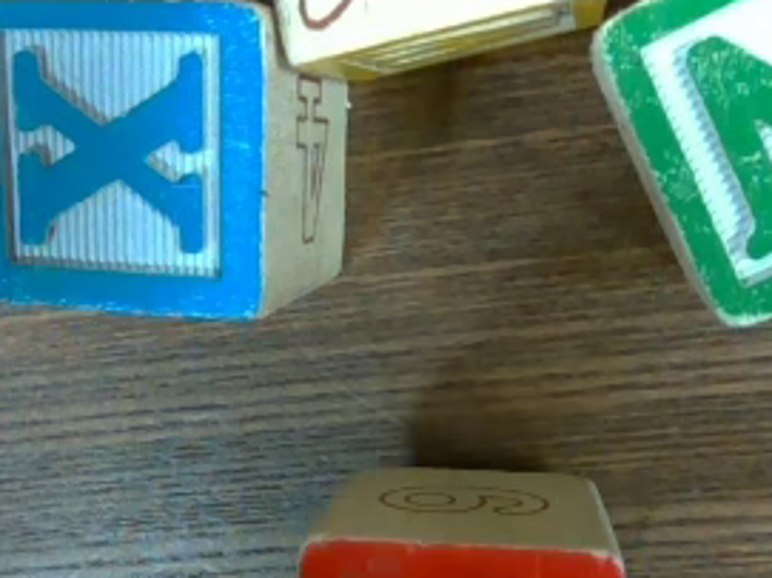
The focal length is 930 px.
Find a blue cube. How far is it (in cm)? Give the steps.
Location: (160, 140)
Edge pixels: (153, 313), (161, 0)
Apparent size = √((161 − 153)² + (313 − 0)²) = 313 px
Actual size ≈ 2.9 cm
Distance = focal length × actual size ÷ apparent size = 930 × 2.9 ÷ 313 = 8.6 cm
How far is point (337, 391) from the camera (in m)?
0.120
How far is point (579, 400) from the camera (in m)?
0.116
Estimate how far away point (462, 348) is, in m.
0.117
